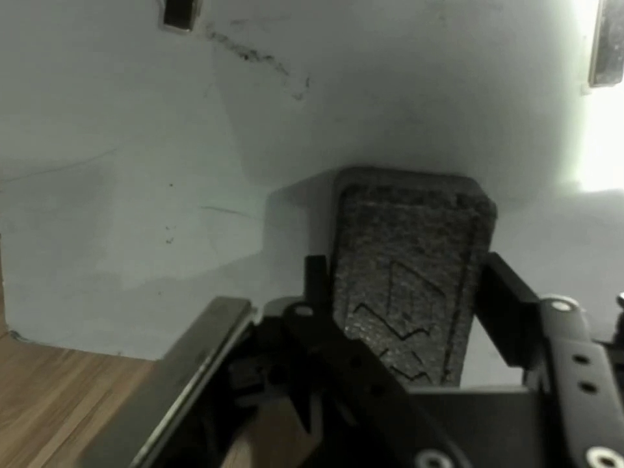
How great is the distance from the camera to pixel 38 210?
189mm

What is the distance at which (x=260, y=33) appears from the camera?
0.161m

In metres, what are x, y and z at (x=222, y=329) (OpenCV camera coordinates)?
(-0.021, 0.022, 0.111)

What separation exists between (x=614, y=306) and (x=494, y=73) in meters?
0.097

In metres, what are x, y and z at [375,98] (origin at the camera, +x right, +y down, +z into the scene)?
(0.022, -0.047, 0.163)

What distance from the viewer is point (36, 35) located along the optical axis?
17.0 centimetres

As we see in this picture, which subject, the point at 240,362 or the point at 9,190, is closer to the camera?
the point at 240,362

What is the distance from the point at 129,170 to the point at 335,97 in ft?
0.266

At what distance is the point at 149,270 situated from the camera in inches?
7.47

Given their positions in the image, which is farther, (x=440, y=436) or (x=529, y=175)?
(x=529, y=175)

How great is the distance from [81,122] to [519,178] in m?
0.159

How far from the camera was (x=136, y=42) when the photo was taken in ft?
0.546

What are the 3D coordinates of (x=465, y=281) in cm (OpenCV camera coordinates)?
(4.8, 1.5, 14.8)

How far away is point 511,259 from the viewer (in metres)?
0.174

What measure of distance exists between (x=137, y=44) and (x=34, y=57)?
39mm

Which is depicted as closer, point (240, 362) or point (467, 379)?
point (240, 362)

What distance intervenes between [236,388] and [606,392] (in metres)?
0.078

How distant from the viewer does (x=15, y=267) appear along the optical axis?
19.7 centimetres

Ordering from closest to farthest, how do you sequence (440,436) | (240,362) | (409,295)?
(440,436)
(240,362)
(409,295)

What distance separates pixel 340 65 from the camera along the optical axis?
0.162 m

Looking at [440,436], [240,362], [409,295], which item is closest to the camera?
[440,436]

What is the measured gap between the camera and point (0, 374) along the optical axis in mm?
582

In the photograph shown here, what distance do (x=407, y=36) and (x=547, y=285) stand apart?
10.3cm
